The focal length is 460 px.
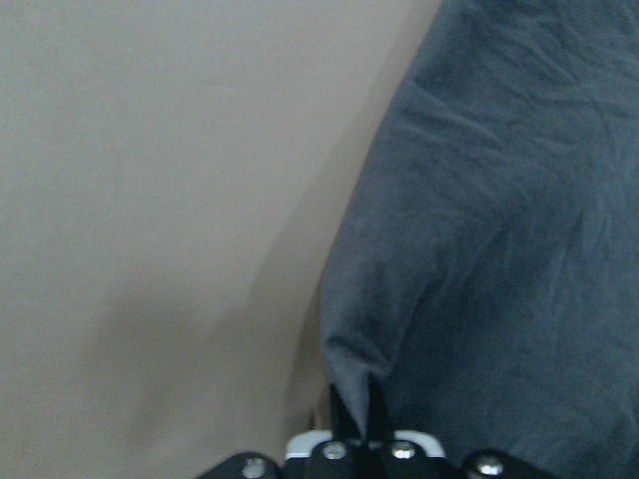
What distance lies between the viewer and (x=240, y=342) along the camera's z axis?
144 millimetres

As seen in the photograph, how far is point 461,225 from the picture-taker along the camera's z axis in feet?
0.588

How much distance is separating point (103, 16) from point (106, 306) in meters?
0.080

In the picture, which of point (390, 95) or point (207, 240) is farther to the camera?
point (390, 95)

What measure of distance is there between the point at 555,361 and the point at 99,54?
8.37 inches

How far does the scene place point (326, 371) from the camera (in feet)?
0.521

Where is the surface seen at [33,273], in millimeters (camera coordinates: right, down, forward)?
(-74, 8, 119)

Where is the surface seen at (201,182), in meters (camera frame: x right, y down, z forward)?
(-0.035, -0.018, 0.139)

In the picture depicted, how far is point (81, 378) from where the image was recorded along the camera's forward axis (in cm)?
12.4

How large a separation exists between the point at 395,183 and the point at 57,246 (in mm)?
110

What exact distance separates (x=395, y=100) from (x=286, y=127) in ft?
0.150

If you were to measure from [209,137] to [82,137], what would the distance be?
3.4 cm

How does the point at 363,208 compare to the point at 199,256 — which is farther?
the point at 363,208

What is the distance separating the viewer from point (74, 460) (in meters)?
0.123

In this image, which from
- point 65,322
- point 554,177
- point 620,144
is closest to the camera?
point 65,322

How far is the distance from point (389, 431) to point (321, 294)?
0.162 ft

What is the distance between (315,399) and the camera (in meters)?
0.156

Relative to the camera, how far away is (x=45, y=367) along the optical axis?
0.120 m

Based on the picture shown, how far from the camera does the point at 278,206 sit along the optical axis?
150 millimetres

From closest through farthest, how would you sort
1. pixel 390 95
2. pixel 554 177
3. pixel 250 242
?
pixel 250 242 → pixel 390 95 → pixel 554 177

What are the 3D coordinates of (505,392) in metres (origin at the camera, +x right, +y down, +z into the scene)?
(0.078, 0.063, 0.195)

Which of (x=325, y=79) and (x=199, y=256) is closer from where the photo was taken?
(x=199, y=256)

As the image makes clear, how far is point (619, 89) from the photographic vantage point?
0.731 feet
